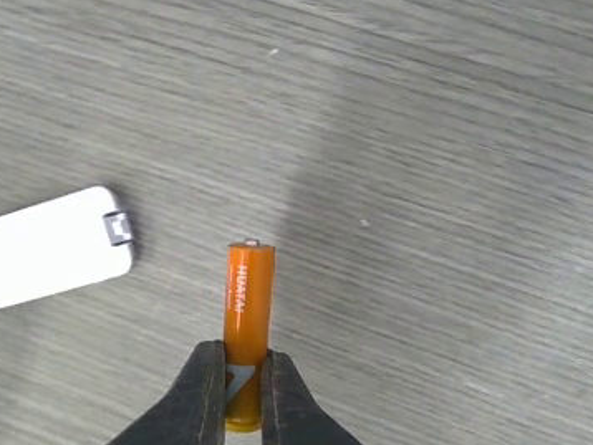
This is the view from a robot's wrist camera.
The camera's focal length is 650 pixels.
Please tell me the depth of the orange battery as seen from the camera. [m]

0.139

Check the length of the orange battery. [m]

0.042

